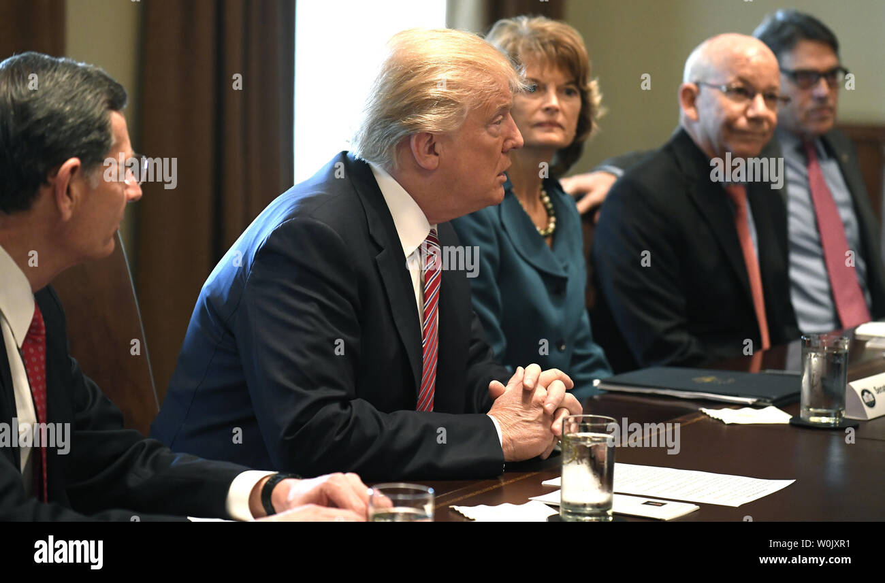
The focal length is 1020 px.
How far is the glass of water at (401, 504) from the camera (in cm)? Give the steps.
Edge pixels: (368, 502), (434, 502)
Physical span ≈ 8.0 cm
Span in the image = 434 − 368 = 66 px
Depth = focal length × physical span ÷ span in the image = 1020 × 8.0 ÷ 66 = 123.6 cm
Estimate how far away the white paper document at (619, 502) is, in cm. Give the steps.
Edge pixels: (541, 495), (688, 514)
Physical span ≈ 20.8 cm
Span in the image = √((688 − 541)² + (514 − 495)²) = 148 px
Depth = focal length × physical span ÷ span in the image = 1020 × 20.8 ÷ 148 = 143.4 cm
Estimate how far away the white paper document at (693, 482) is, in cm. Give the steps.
Edge pixels: (612, 474), (781, 490)
Physical span ≈ 26.0 cm
Span in the image = √((781 − 612)² + (490 − 474)²) = 170 px
Depth = focal length × physical span ÷ span in the image = 1020 × 26.0 ÷ 170 = 156.0 cm
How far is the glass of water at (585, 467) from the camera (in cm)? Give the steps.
Edge pixels: (590, 414), (581, 521)
Physical span ≈ 14.5 cm
Span in the image = √((590 − 581)² + (521 − 414)²) = 107 px
Depth = focal length × physical span ÷ span in the image = 1020 × 14.5 ÷ 107 = 138.2 cm
